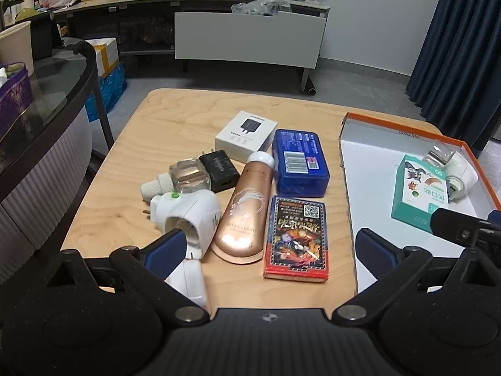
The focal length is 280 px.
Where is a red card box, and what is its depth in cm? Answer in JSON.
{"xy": [297, 236], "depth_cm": 25.8}
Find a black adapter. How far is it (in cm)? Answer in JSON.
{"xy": [220, 170], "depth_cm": 30.6}
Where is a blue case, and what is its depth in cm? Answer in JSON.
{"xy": [301, 162], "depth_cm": 31.5}
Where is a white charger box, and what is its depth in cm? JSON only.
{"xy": [245, 134], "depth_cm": 35.1}
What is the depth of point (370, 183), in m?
0.350
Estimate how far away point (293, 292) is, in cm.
23.4
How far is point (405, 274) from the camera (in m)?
0.074
